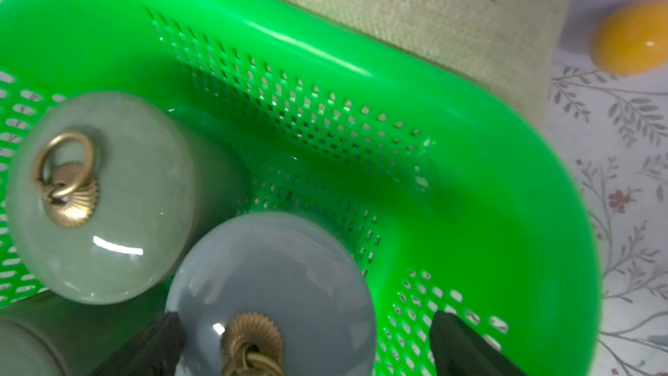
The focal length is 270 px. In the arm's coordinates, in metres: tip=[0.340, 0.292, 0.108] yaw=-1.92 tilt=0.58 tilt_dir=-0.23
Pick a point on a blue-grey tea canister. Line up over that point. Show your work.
Blue-grey tea canister: at (276, 274)
Going straight down, the gripper lands at: (306, 330)
Offset right in the picture ≈ -0.011 m
Offset up in the picture ≈ 0.018 m
Picture right, in the arm's axes = (cos(yaw), sin(yaw)) = (cos(-1.92), sin(-1.92)) = (-0.342, -0.940)
Picture up, in the arm's axes = (-sin(yaw), cos(yaw)) = (0.940, -0.342)
Move = offset right * picture right + offset up * picture up = -0.011 * (-0.342, -0.940) + 0.018 * (0.940, -0.342) = (0.021, 0.004) m
New position = tip + move = (0.340, 0.292) + (0.021, 0.004) = (0.361, 0.296) m
Length of the move = sqrt(0.021^2 + 0.004^2) = 0.021 m
Already lined up (within 0.02 m)? 0.021 >= 0.02, so no
